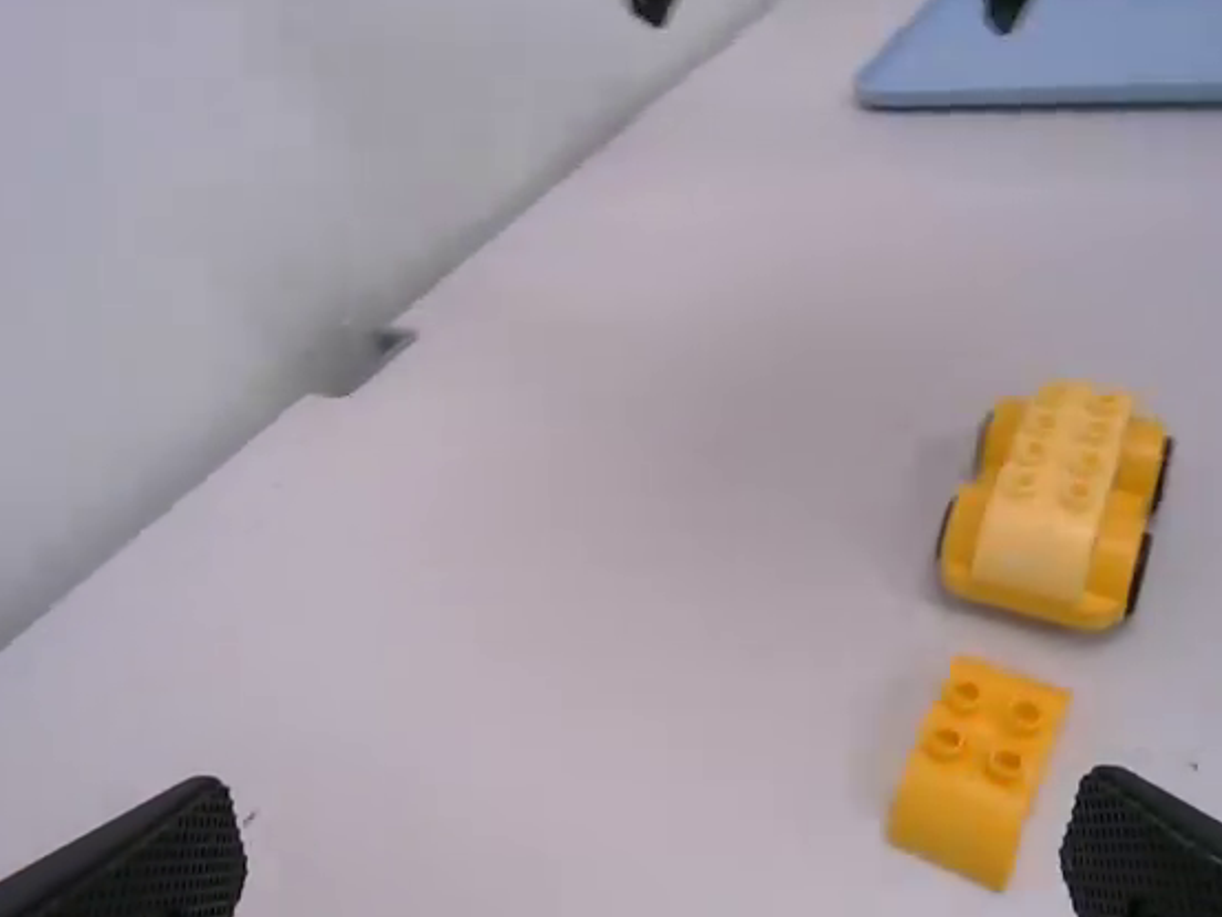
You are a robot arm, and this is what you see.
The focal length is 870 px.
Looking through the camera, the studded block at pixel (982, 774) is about 22cm away.
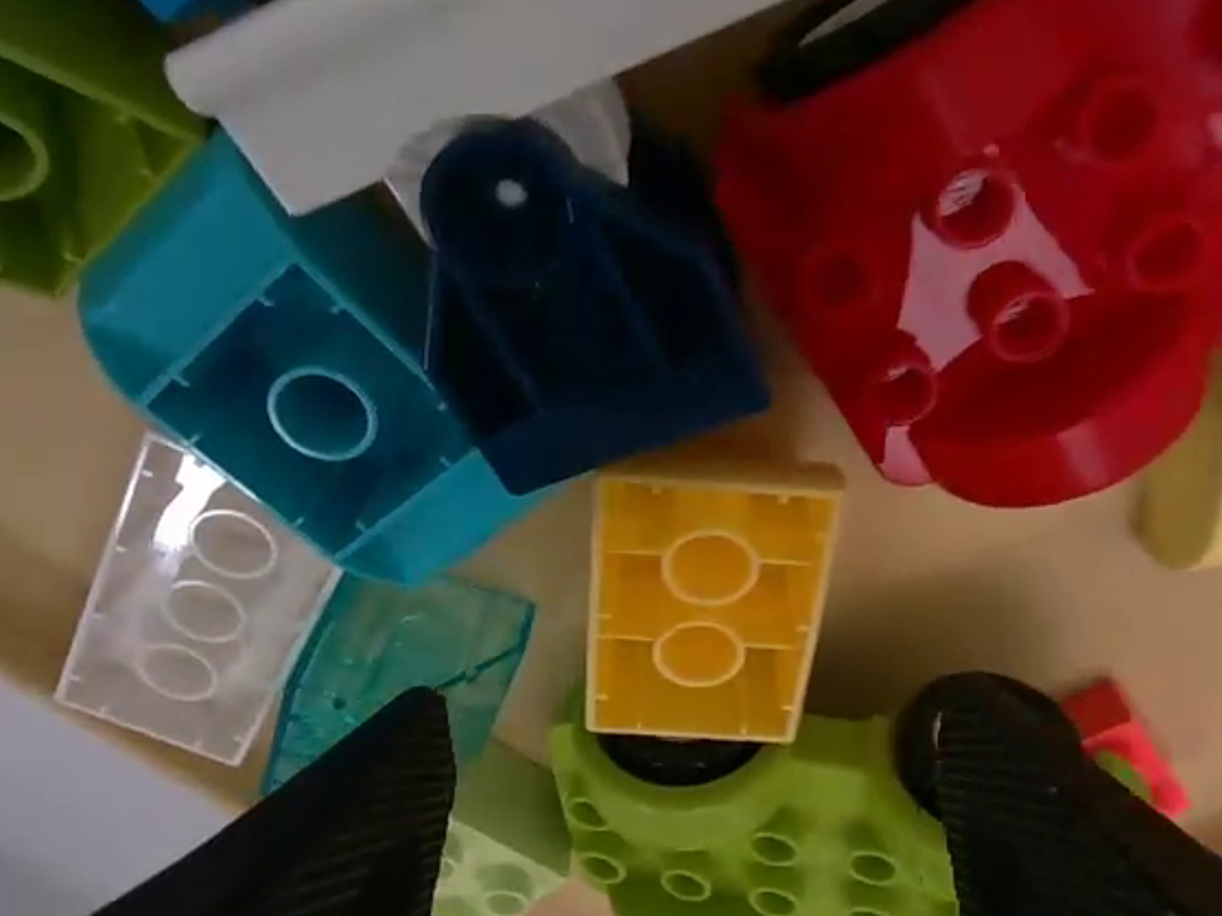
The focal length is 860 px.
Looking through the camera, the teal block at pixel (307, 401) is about 10cm away.
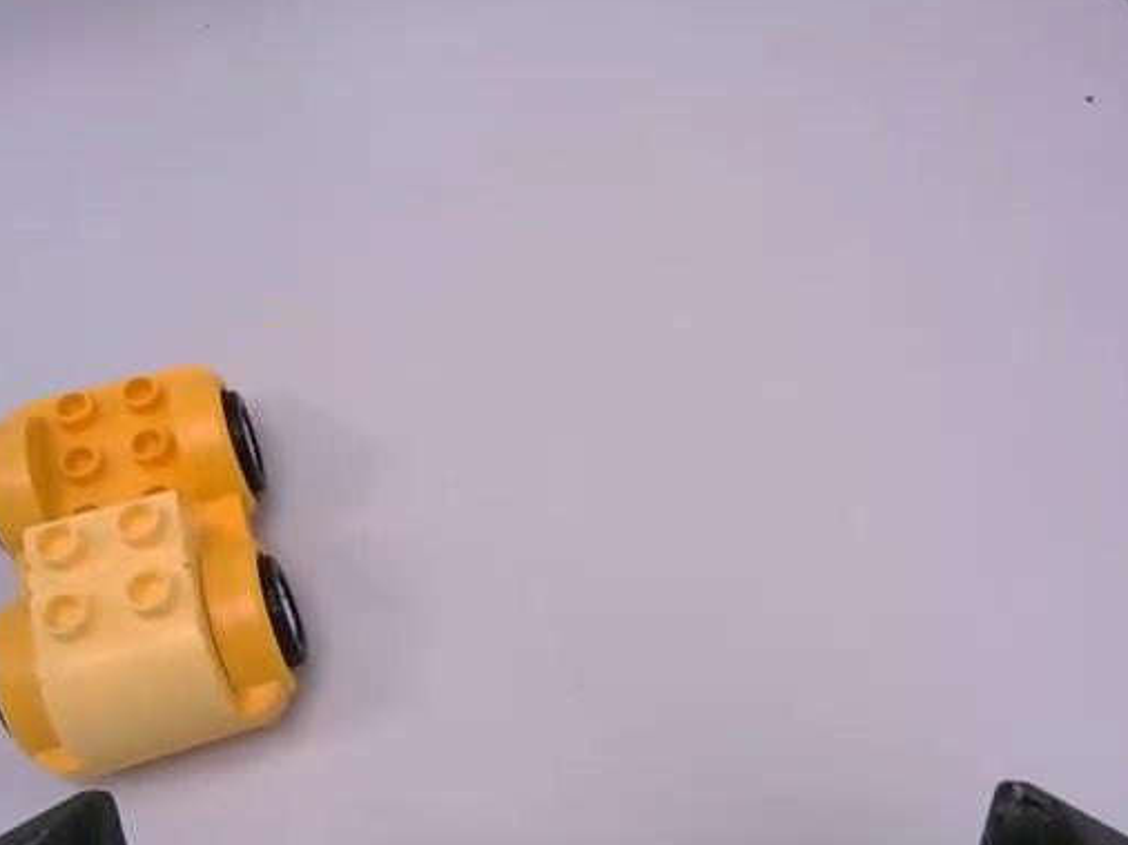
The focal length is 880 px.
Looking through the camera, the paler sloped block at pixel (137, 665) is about 17cm away.
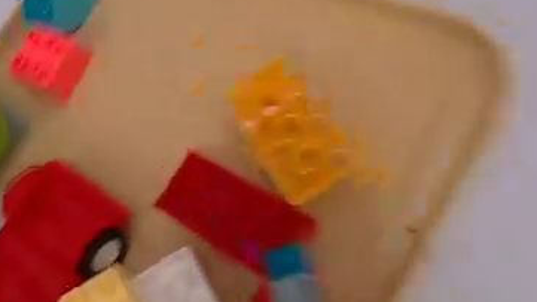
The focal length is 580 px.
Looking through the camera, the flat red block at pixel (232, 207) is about 25cm away.
